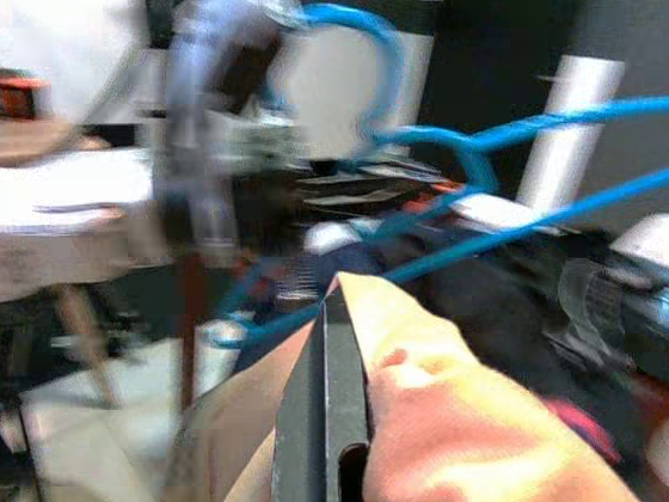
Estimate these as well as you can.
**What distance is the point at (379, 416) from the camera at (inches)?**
The point at (379, 416) sits about 2.8in away.

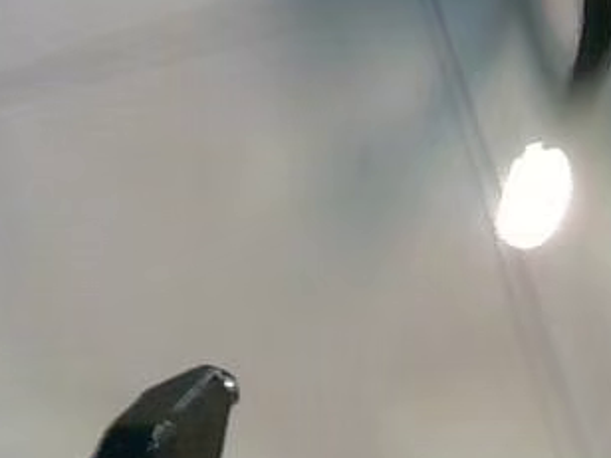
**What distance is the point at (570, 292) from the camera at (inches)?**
The point at (570, 292) sits about 24.6in away.

